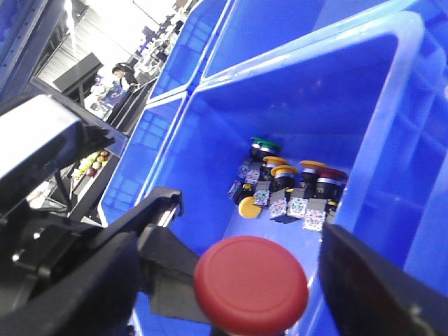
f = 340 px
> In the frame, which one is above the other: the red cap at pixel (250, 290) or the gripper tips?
the gripper tips
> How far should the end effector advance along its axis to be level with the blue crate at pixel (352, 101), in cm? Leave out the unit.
24.2
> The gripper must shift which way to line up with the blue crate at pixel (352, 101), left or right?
right
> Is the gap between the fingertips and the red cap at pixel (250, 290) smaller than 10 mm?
no
